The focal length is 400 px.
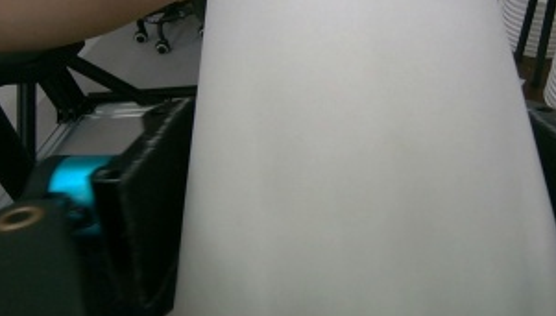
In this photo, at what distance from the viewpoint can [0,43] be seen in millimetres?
369

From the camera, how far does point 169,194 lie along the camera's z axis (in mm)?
87

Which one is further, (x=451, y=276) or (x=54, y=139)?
(x=54, y=139)

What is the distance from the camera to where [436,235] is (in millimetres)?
63

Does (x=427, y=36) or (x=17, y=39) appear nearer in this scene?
(x=427, y=36)

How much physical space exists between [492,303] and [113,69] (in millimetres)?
2269

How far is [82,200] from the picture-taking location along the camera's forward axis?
78mm

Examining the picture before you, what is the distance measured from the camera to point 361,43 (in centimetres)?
7.0

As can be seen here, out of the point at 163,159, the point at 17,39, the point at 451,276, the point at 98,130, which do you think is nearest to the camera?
the point at 451,276

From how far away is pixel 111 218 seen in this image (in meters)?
0.073

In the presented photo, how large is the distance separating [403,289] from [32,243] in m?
0.057

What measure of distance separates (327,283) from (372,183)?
0.057 feet

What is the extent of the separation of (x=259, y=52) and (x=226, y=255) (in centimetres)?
3.7

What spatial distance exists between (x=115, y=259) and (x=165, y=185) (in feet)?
0.056

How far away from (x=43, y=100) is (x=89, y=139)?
47.4 centimetres

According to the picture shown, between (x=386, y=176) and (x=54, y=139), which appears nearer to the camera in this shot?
(x=386, y=176)

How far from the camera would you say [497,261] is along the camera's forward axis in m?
0.063

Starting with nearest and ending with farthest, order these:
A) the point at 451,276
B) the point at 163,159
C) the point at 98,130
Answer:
the point at 451,276
the point at 163,159
the point at 98,130

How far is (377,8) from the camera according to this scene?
7.0 centimetres

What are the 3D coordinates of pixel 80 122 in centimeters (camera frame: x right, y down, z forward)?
(-83.6, -15.1, 177.7)

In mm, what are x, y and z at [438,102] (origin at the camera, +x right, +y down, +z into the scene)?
(28, -10, 68)

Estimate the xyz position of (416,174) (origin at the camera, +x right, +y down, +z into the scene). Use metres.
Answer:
(0.023, 0.003, 0.066)

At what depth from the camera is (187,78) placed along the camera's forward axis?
1.891 meters
